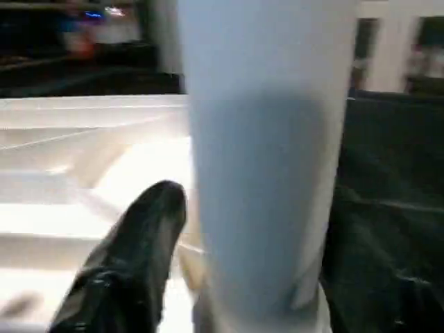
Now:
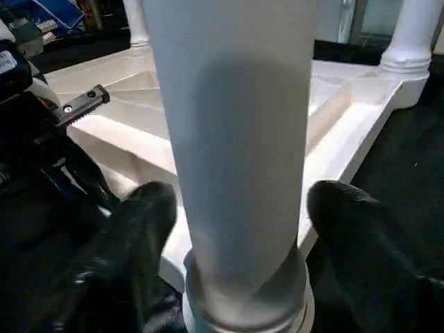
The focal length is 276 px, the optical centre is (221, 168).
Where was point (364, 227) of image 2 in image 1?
on the gripper
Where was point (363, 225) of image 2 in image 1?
on the gripper
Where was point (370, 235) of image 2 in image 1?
on the gripper
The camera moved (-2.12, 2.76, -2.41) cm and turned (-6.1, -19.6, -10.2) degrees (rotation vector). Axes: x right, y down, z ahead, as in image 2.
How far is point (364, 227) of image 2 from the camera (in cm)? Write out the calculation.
Same point in image 1: it moves with the camera, so can't triangulate
Depth ≈ 7.2 cm
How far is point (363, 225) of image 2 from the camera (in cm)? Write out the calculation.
Same point in image 1: it moves with the camera, so can't triangulate
Depth ≈ 7.2 cm
